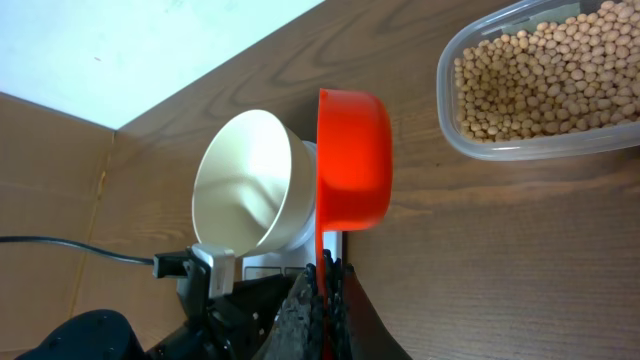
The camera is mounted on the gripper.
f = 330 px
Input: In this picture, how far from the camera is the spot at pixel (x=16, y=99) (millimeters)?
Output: 821 millimeters.
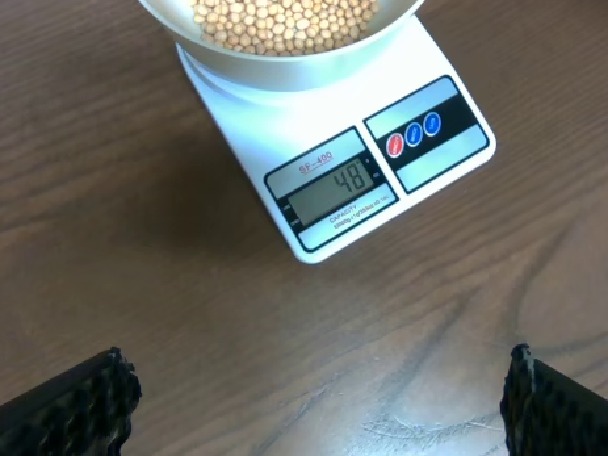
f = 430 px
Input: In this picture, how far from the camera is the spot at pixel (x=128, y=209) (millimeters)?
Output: 283 millimeters.
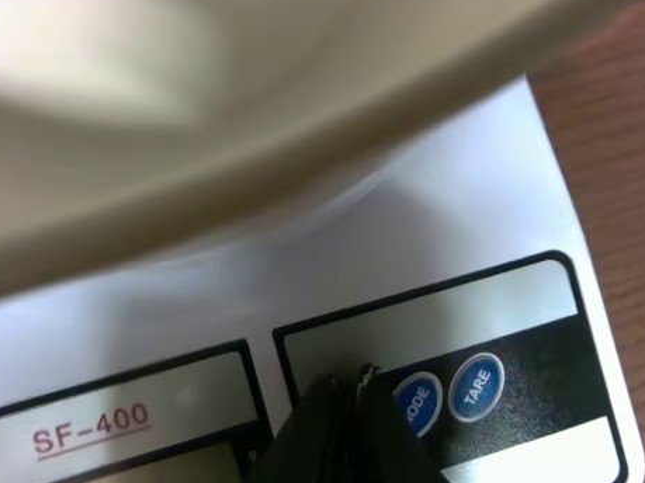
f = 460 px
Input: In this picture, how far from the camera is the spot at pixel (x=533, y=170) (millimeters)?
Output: 100 millimeters.
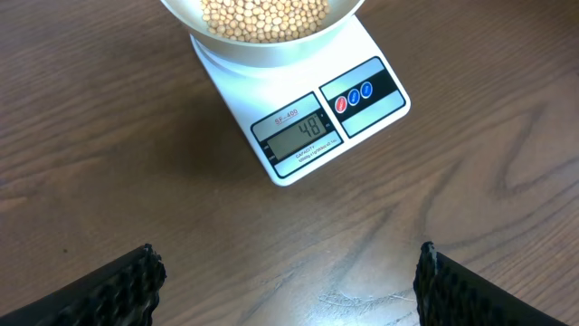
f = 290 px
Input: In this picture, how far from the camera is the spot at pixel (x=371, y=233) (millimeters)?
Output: 273 millimeters.
